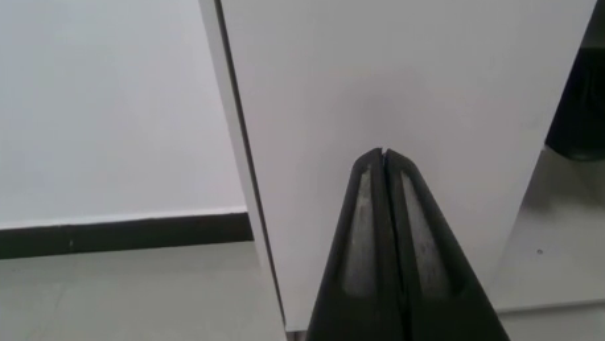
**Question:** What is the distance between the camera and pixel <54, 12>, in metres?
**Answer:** 0.62m.

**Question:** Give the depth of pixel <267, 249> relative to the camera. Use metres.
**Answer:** 0.46m.

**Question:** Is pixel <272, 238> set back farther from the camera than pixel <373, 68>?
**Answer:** Yes.

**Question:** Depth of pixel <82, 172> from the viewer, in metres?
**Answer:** 0.79m.

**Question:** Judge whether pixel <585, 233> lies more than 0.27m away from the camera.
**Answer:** Yes.

